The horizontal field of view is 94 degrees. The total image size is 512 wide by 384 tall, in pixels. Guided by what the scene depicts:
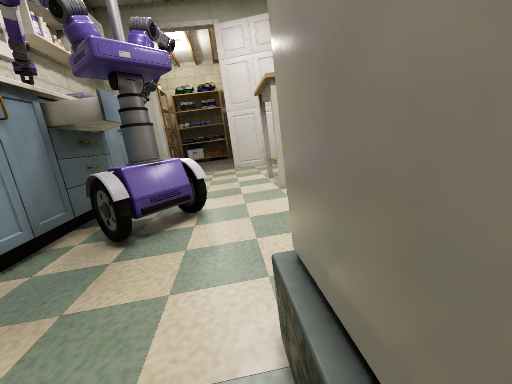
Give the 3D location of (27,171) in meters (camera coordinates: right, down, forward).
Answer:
(-1.125, -0.101, 1.183)

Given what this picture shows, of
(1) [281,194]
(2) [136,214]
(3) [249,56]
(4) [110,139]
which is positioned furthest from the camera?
(3) [249,56]

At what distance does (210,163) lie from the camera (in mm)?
5394

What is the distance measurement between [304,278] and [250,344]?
0.245m

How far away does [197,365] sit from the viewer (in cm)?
47.7

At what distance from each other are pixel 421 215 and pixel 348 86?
10.4cm

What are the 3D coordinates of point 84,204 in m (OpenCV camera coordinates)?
(-1.128, 0.082, 1.580)

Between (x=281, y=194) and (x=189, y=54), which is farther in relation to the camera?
(x=189, y=54)

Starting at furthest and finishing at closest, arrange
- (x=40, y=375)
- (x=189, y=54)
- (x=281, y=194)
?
(x=189, y=54)
(x=281, y=194)
(x=40, y=375)

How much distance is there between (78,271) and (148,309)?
0.497m

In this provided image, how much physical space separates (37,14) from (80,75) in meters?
1.622

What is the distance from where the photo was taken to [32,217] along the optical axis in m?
1.163

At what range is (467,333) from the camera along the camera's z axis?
108mm

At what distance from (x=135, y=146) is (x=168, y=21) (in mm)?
2960

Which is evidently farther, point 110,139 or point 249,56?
point 249,56

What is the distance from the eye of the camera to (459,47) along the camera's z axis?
0.303 ft

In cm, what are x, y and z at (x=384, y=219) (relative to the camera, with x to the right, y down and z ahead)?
(8.4, 1.8, 15.6)

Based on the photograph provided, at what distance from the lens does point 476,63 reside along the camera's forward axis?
87 millimetres

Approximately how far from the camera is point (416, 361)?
0.146m

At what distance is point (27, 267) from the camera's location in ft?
3.464

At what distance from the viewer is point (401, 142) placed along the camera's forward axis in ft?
0.428

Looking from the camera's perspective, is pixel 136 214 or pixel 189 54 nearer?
pixel 136 214

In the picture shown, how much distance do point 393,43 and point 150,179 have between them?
1276 mm
